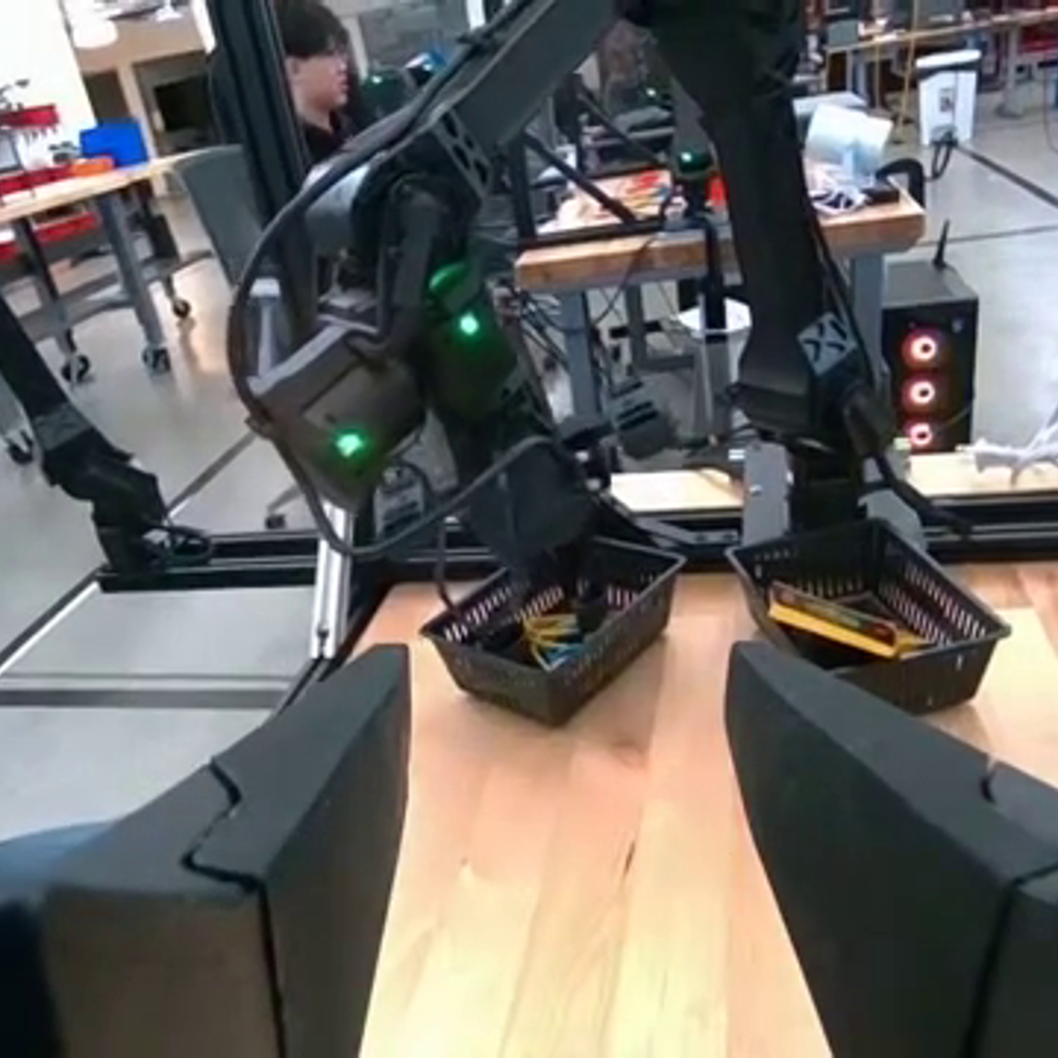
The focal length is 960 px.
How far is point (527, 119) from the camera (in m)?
0.468
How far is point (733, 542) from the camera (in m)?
0.722
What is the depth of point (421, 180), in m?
0.435
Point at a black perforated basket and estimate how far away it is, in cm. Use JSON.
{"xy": [850, 562], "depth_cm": 65.6}
